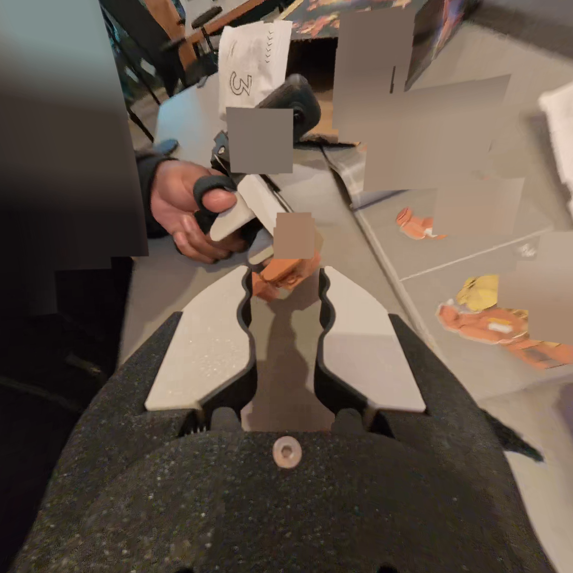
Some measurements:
Prompt: Which is nearer to the camera, would you say: the white paper bag at (251, 62) or the spot at pixel (250, 495)?
Response: spot at pixel (250, 495)

Prompt: If you stretched a string from the white paper bag at (251, 62) straight to the printed building sheet at (465, 279), how long would it be, in cm? Number only.
Response: 41.2

Prompt: Which is nearer to the camera, would you say: the spot at pixel (473, 363) or the printed building sheet at (465, 279)?
Response: spot at pixel (473, 363)

Prompt: When you look at this picture and think about how far things are from the camera, which would you say is nearer, the spot at pixel (525, 0) or the spot at pixel (26, 351)?
Response: spot at pixel (26, 351)

Prompt: distance camera the spot at pixel (336, 404)
In cm, please. Number only.
Response: 7.2

Prompt: Judge whether the spot at pixel (249, 369) lies more than 20cm away from the camera.
Response: No.

Prompt: What distance separates the spot at pixel (202, 370) from the camera, in cm? Number only.
Response: 7.0

